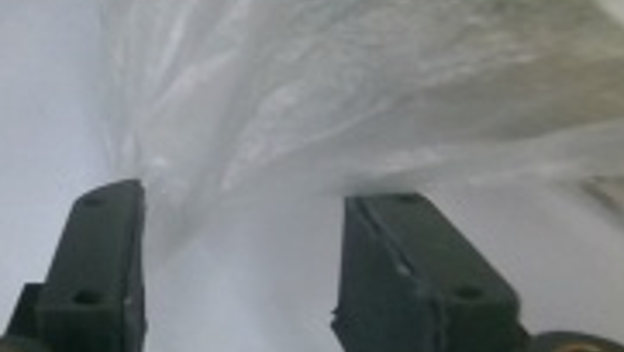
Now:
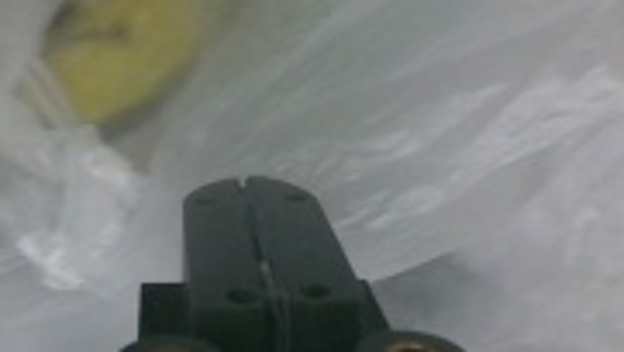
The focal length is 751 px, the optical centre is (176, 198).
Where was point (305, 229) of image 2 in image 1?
on the gripper
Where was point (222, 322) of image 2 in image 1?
on the gripper
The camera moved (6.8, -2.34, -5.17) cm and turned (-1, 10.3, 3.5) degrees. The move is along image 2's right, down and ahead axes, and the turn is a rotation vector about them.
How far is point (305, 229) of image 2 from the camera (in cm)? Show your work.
Same point in image 1: it moves with the camera, so can't triangulate
Estimated depth: about 9.6 cm
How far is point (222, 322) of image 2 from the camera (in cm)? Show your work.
Same point in image 1: it moves with the camera, so can't triangulate
Estimated depth: about 8.2 cm
